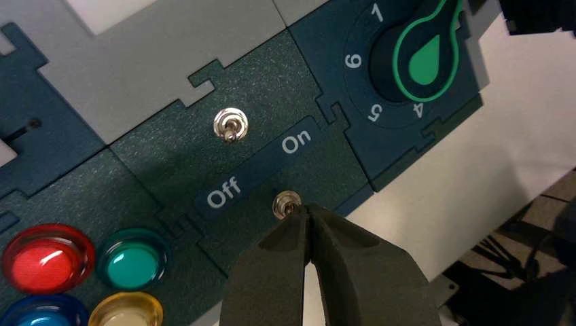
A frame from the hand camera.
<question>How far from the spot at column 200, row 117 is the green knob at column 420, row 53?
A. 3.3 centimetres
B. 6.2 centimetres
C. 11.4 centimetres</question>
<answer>C.</answer>
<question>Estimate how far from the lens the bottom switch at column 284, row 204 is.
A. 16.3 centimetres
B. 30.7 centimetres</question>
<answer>A.</answer>
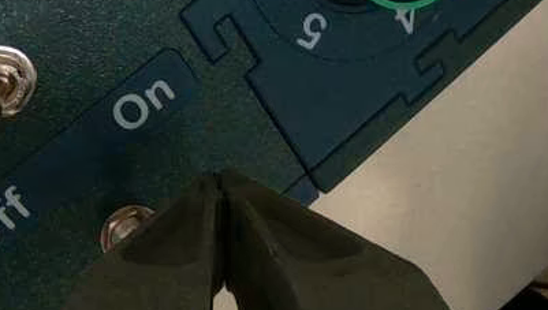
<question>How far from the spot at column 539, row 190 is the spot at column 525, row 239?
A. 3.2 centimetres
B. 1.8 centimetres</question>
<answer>A.</answer>
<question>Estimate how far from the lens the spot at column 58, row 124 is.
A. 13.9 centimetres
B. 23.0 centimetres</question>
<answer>A.</answer>
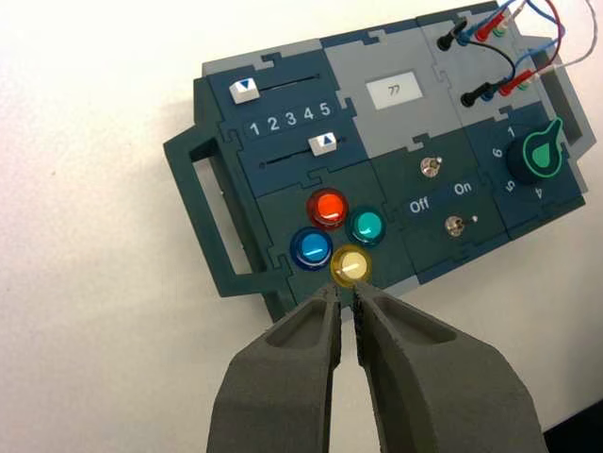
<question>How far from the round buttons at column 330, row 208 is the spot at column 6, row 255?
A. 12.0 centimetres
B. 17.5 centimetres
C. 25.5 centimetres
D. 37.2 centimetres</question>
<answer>C.</answer>
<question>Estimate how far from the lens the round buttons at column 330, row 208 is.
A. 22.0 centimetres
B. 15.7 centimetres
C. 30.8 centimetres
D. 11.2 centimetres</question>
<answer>C.</answer>
